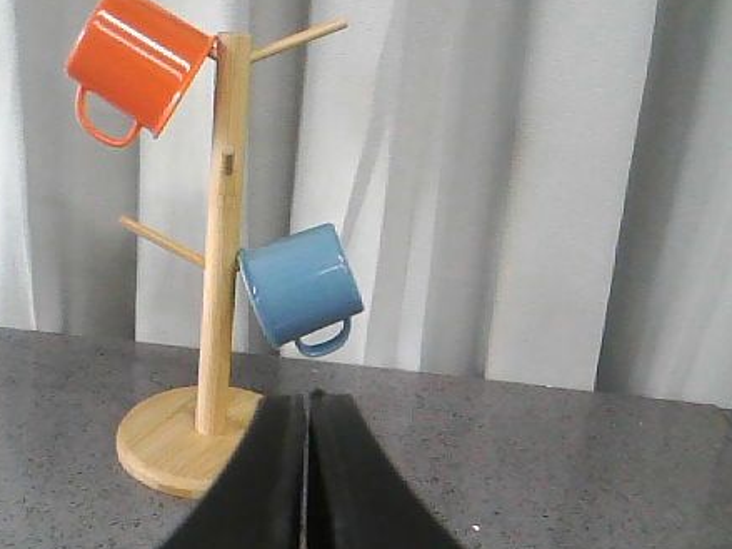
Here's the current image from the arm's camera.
Query: Seen from the reverse side of a transparent slide of this photo, which side of the wooden mug tree at (180, 434) is the cup at (302, 291) on: left or right?
Result: left
Query: Which side should I shove the wooden mug tree at (180, 434) from, right or left, so it slides out of the frame across the more distant side edge?
Result: left
